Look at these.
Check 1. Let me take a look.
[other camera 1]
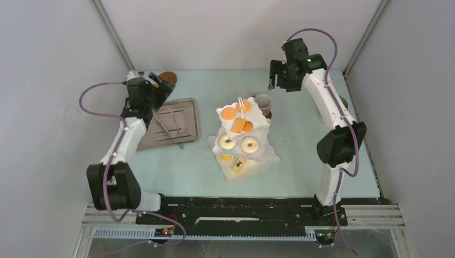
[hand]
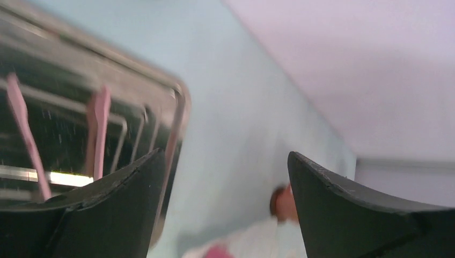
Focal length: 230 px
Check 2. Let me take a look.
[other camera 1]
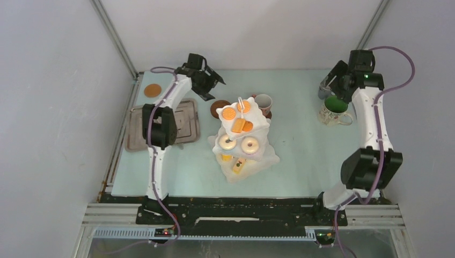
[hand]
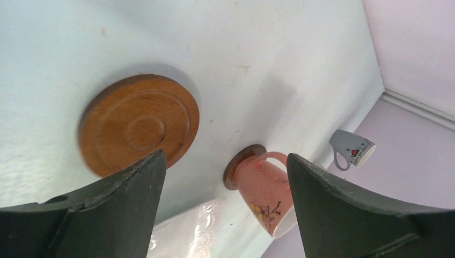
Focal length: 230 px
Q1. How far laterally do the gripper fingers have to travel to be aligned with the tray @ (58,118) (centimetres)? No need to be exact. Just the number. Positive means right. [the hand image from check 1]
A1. -20

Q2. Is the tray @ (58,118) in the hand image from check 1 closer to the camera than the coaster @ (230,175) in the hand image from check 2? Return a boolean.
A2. True

